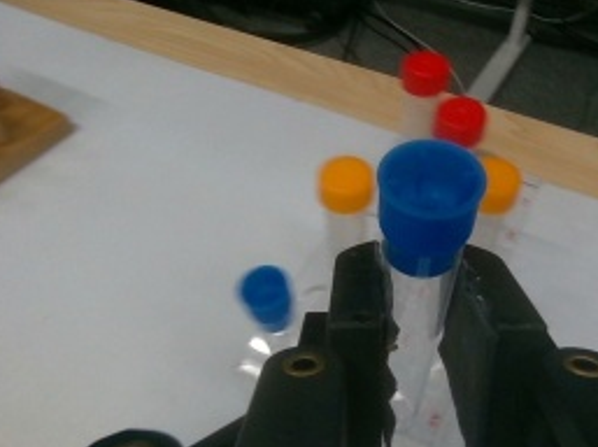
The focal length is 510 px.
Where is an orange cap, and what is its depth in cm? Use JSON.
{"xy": [345, 180], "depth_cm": 18.0}
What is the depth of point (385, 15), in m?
1.731
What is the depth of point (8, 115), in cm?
36.4
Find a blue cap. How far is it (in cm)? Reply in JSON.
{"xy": [431, 173], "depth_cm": 7.5}
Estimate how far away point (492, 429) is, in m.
0.080
